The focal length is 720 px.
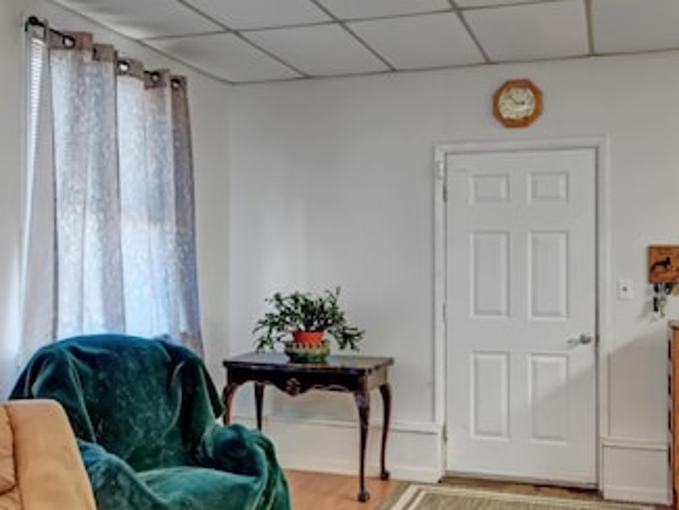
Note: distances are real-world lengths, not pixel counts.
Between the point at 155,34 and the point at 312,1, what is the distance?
983 millimetres

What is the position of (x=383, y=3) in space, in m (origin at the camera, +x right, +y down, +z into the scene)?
(0.20, -1.14, 3.27)

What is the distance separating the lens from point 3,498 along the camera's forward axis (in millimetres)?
1998

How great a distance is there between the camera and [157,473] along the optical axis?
2893 mm

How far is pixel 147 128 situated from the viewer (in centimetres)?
380

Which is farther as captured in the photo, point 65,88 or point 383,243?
point 383,243

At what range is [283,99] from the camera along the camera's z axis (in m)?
4.78

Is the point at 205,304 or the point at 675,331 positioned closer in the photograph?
the point at 675,331

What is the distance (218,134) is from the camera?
4772 mm

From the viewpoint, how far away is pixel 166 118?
12.9ft

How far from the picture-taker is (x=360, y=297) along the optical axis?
4.61 metres

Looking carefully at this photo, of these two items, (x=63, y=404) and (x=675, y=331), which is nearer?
(x=63, y=404)

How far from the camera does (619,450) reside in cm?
406

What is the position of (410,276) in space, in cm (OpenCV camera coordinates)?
(45, 14, 452)

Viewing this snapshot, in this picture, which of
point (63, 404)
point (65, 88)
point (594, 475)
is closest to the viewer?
point (63, 404)

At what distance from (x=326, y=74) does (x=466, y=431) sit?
240 cm

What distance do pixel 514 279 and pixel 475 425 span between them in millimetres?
929

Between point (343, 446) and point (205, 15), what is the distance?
8.77 ft

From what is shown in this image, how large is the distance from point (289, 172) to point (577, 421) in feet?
7.78

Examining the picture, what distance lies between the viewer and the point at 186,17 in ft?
11.5

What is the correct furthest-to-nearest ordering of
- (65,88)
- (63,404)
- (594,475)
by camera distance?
(594,475) → (65,88) → (63,404)

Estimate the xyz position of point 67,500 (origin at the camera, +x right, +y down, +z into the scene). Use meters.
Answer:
(-0.77, 0.69, 2.04)

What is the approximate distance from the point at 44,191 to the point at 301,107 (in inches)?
79.4
